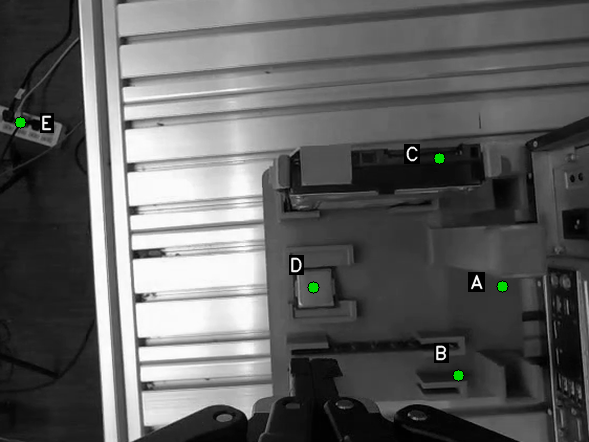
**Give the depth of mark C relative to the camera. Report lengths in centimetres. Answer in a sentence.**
The scene depth at mark C is 22 cm.

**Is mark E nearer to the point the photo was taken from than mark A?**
No.

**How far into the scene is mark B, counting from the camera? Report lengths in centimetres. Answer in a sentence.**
Mark B has a depth from the camera of 35 cm.

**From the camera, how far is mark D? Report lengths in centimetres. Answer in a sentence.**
Mark D lies at roughly 35 cm from the camera.

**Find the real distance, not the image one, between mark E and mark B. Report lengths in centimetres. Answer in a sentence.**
The straight-line distance between mark E and mark B is 133 cm.

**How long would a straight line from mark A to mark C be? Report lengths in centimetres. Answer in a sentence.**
The segment joining mark A and mark C has a length of 20 cm.

